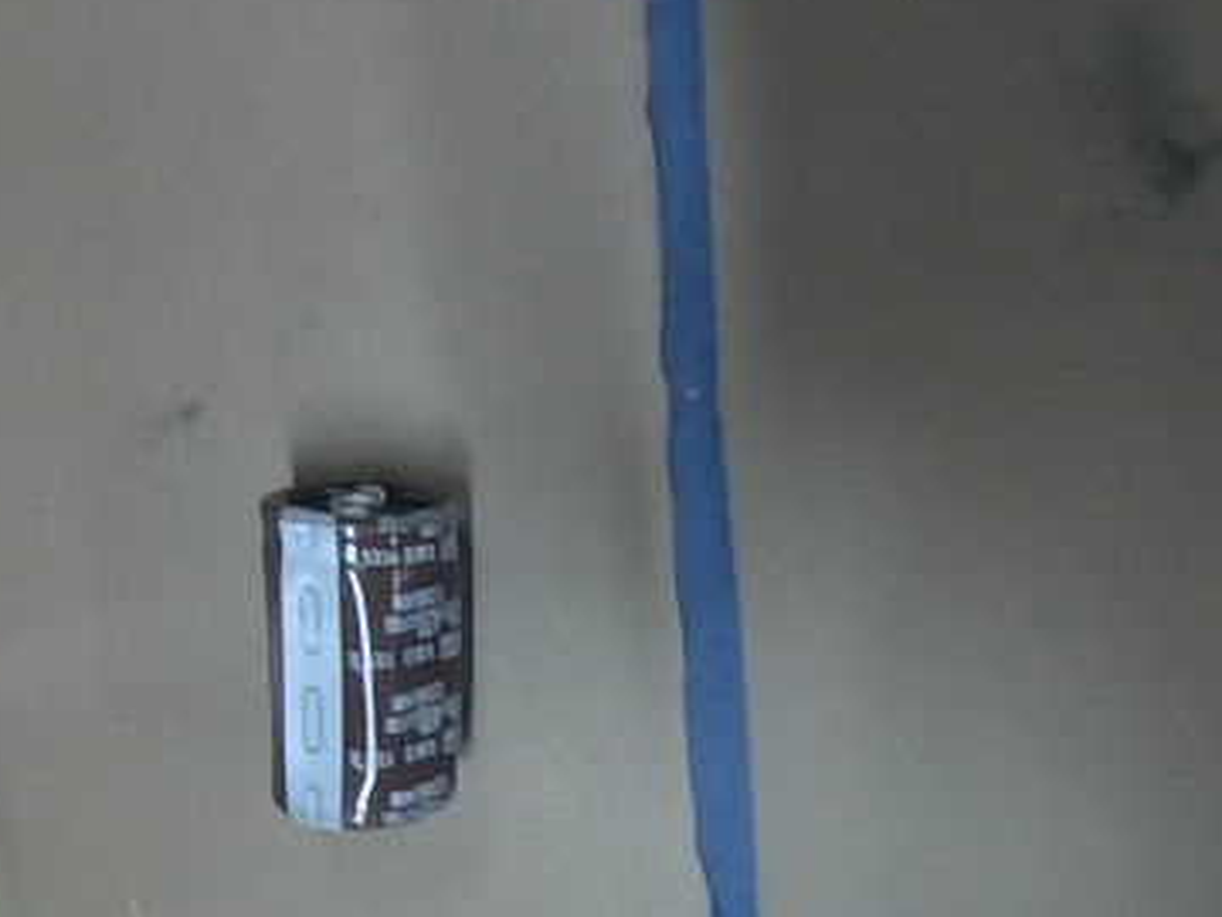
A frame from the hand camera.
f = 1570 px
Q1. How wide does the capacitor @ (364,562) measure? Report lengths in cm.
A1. From the image, the width of the capacitor @ (364,562) is estimated at 3.0 cm.

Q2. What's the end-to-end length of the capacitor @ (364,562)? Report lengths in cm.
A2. Measured along its longest side, the capacitor @ (364,562) is about 5.5 cm.

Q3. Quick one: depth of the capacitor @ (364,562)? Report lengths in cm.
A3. The capacitor @ (364,562) appears at a camera distance of 23.9 cm.

